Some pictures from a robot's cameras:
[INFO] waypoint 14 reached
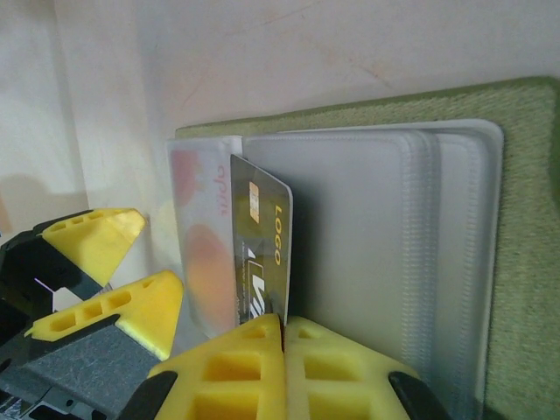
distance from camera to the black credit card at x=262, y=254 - 11.0 cm.
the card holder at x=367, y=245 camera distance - 7.7 cm.
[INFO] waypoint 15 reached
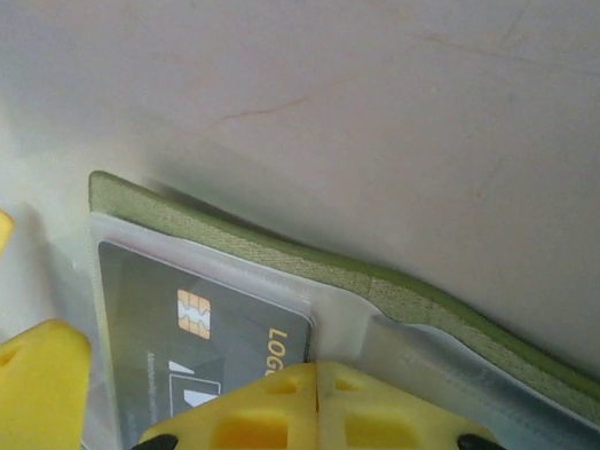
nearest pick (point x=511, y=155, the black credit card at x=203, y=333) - Point x=511, y=155.
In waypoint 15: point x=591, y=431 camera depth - 6.5 cm.
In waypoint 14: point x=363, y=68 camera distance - 7.7 cm.
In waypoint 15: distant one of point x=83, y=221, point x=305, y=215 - Point x=83, y=221.
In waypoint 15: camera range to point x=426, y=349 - 7.9 cm.
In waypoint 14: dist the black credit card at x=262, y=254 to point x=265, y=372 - 4.8 cm.
